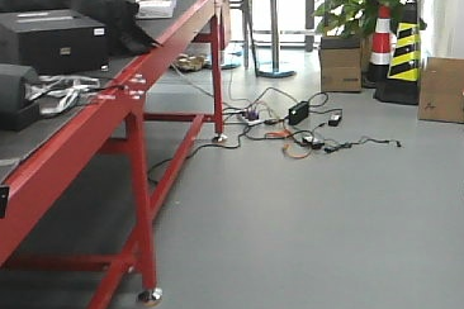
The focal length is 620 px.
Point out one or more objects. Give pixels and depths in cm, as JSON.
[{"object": "black box on conveyor", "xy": [53, 41], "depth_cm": 164.8}]
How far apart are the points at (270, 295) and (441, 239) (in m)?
0.73
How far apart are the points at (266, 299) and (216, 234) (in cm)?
42.8
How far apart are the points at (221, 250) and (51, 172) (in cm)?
116.3
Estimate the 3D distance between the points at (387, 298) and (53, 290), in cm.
115.8
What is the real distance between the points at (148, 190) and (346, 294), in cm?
74.8
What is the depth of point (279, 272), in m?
2.18
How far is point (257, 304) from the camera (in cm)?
207.5
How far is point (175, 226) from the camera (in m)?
2.45
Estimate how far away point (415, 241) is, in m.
2.42
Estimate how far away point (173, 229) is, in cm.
243.8
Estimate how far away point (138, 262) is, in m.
2.01
